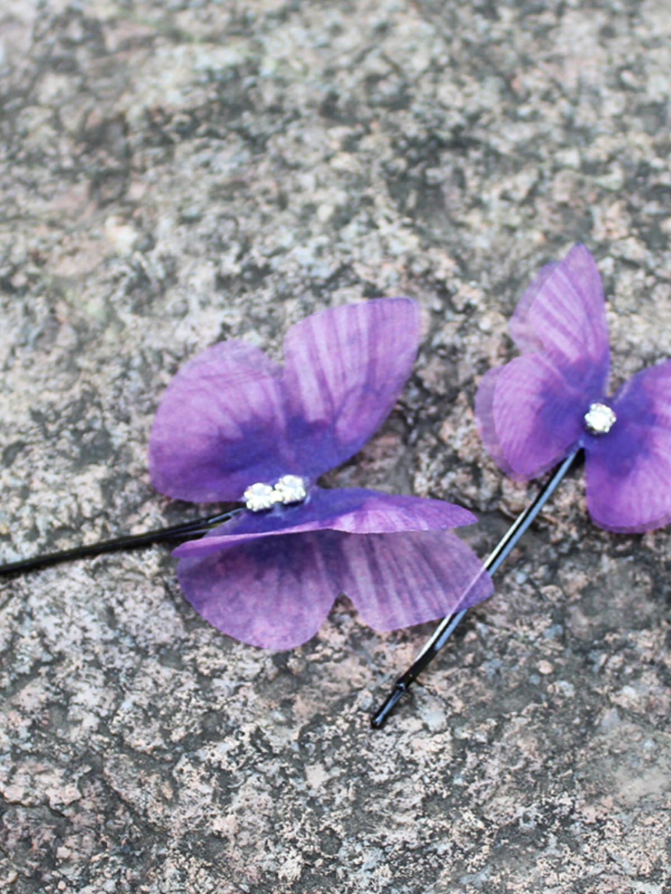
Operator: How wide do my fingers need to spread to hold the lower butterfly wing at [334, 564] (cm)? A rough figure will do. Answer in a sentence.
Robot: The true width of the lower butterfly wing at [334, 564] is 2 centimeters.
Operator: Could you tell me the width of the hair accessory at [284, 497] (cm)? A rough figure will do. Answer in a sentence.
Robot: A grasp on the hair accessory at [284, 497] requires a jaw opening of about 4 centimeters.
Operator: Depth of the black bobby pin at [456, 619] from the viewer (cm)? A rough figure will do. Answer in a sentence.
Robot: The estimated depth of the black bobby pin at [456, 619] from the camera is 18 centimeters.
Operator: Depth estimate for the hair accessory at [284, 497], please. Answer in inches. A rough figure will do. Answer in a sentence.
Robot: In camera coordinates, the hair accessory at [284, 497] has a depth of 7 inches.
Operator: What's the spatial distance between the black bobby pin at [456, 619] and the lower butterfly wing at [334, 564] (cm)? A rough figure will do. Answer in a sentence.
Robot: The estimated distance from the lower butterfly wing at [334, 564] to the black bobby pin at [456, 619] is 2 centimeters.
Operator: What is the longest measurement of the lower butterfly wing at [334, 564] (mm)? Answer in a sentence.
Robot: In real life, the lower butterfly wing at [334, 564] is about 39 millimeters long.
